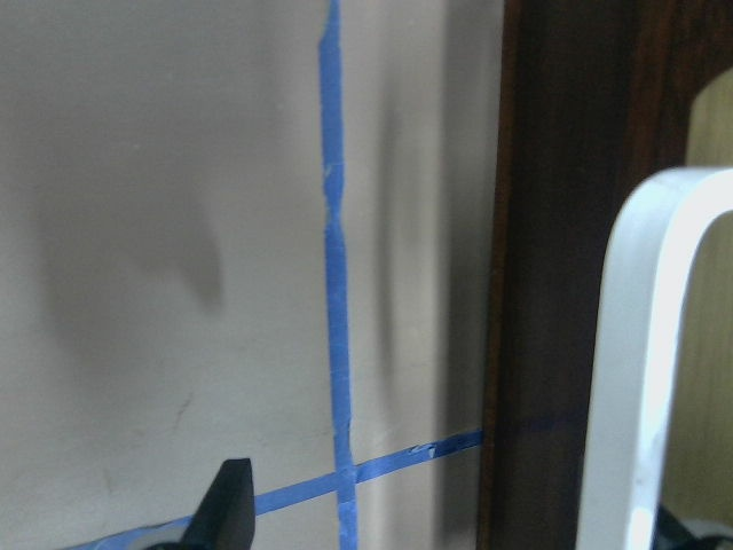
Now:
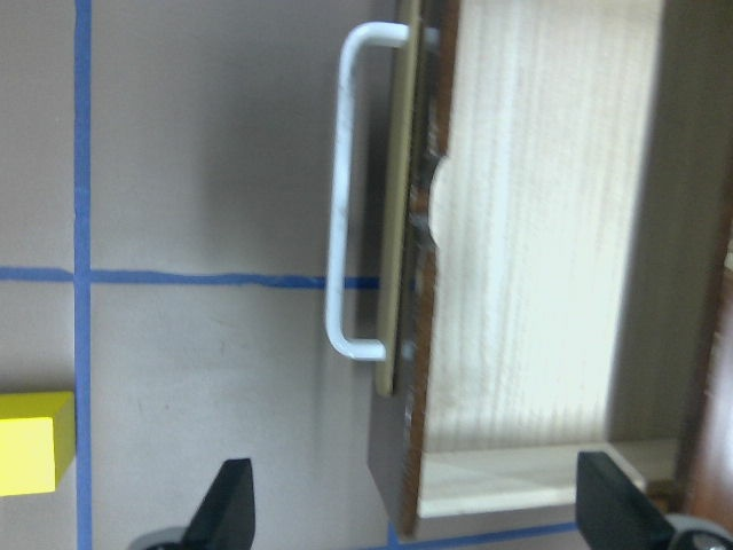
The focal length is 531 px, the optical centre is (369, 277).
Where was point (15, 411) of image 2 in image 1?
out of view
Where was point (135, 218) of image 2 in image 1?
out of view
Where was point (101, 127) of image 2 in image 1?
out of view
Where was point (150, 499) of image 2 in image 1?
out of view
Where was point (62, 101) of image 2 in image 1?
out of view
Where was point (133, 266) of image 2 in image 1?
out of view
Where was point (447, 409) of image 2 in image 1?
out of view
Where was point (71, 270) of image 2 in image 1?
out of view
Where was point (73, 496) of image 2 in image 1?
out of view
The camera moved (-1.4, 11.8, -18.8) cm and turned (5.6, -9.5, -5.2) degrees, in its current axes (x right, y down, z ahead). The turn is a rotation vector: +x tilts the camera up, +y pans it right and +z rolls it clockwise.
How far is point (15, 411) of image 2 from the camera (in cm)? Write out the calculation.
Match in image 1: out of view, so can't triangulate
Depth ≈ 33.5 cm
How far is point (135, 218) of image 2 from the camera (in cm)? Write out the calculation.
Match in image 1: out of view, so can't triangulate
Depth ≈ 37.3 cm
